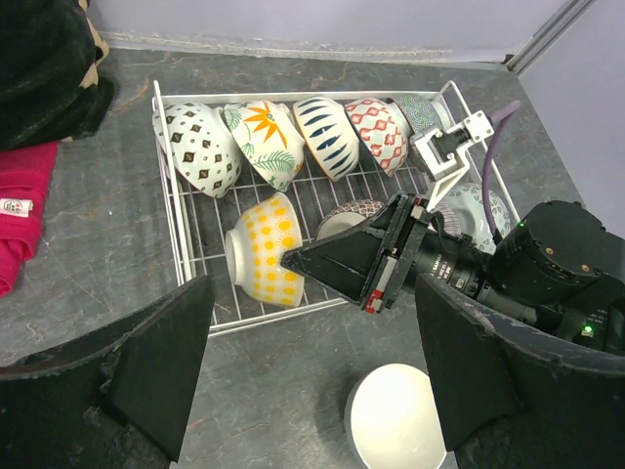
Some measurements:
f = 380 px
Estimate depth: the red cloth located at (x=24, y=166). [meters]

0.433

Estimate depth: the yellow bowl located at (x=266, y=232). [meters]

0.349

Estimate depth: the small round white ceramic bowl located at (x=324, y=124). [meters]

0.440

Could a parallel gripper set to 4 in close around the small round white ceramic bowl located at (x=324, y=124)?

yes

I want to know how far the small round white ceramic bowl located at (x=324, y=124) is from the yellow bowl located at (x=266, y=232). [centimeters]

16.4

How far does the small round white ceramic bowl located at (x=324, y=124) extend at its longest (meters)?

0.099

